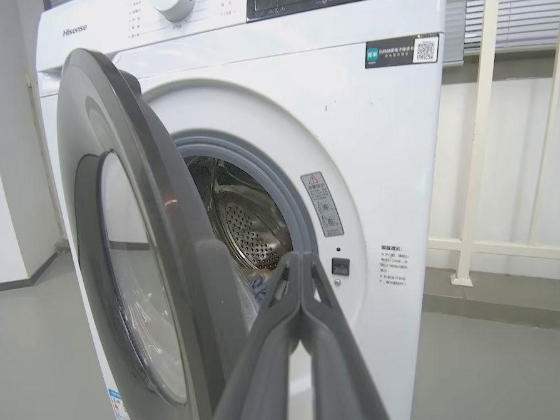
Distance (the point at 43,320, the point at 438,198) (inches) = 57
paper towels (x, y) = paper towels not found
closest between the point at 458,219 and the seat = seat not visible
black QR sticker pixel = 402,50
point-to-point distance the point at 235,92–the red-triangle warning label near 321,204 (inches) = 7
